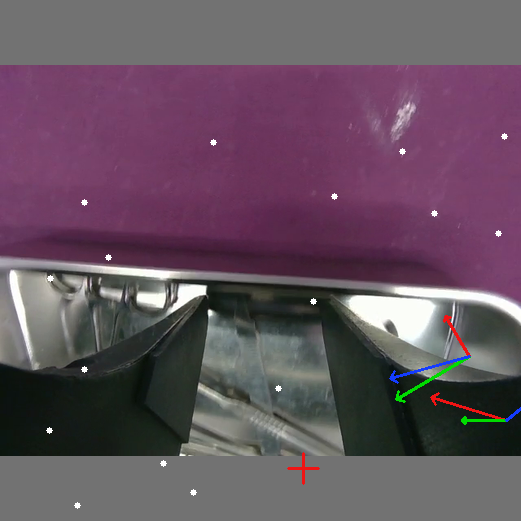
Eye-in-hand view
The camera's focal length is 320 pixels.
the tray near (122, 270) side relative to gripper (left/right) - left
